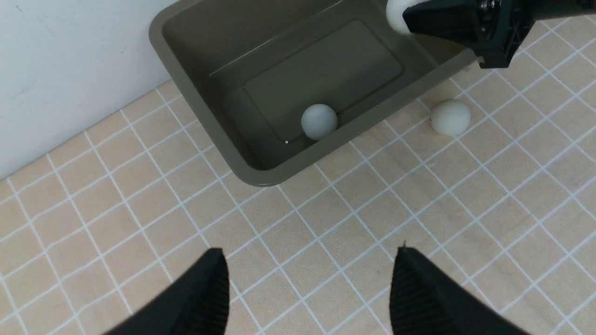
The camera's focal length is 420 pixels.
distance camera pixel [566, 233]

0.426 m

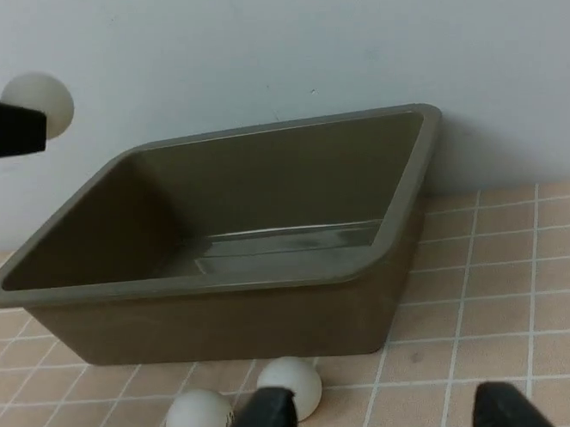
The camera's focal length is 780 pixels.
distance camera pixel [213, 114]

0.694 m

